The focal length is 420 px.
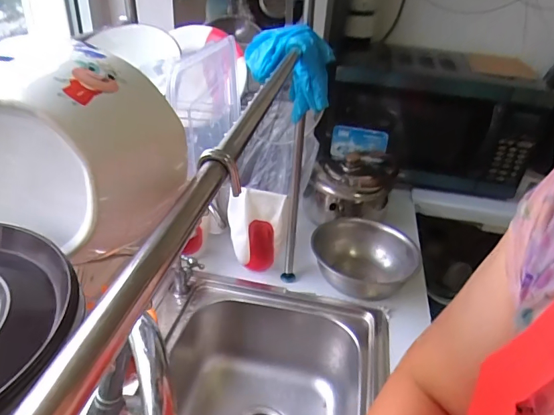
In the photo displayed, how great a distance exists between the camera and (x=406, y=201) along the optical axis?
1.139 metres

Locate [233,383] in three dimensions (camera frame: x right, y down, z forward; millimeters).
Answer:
(-85, 344, 822)

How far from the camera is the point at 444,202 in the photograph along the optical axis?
1080mm

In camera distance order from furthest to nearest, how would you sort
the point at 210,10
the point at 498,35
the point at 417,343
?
the point at 498,35 > the point at 210,10 > the point at 417,343

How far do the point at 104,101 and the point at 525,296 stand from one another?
0.951 ft

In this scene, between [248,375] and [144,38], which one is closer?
[144,38]

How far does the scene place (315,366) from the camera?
83.6cm

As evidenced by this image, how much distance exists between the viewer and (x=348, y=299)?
0.772 metres

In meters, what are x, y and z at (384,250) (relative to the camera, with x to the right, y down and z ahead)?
(0.218, 0.087, 0.859)

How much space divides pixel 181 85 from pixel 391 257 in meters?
0.527

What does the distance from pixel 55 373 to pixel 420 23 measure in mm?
1306

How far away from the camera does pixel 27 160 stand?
7.58 inches

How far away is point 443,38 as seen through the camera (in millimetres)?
1281

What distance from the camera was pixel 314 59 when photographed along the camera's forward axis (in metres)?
0.513

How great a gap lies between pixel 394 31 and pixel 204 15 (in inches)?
26.24

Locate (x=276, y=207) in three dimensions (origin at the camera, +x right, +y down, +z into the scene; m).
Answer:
(-0.001, -0.001, 0.745)

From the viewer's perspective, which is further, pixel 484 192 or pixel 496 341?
pixel 484 192

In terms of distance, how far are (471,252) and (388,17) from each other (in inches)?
27.28

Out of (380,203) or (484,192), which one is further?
(484,192)

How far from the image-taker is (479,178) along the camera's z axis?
41.18 inches

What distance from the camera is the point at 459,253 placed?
1.214 metres

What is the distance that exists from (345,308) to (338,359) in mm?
101

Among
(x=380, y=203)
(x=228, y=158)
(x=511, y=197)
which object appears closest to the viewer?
(x=228, y=158)
